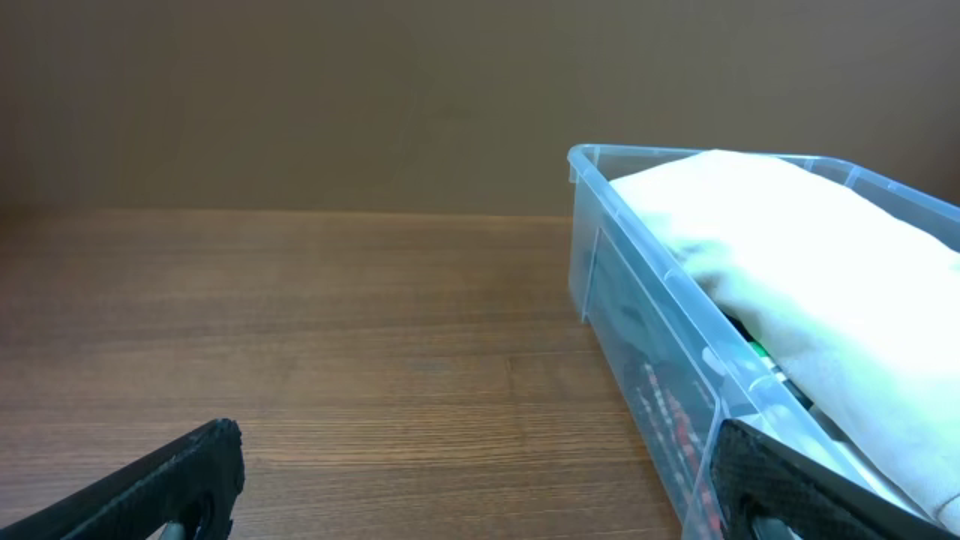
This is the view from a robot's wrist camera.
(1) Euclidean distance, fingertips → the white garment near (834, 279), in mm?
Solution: 255 millimetres.
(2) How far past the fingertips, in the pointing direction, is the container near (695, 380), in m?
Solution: 0.111 metres.
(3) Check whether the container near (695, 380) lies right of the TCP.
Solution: Yes.
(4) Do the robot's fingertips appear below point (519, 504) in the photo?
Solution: No.
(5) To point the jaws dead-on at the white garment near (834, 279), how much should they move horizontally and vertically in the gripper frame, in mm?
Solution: Right 192 millimetres, then down 47 millimetres.
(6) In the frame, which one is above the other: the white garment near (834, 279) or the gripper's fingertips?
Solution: The white garment near (834, 279).
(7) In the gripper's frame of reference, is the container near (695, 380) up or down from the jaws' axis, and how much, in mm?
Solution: Down 73 millimetres.
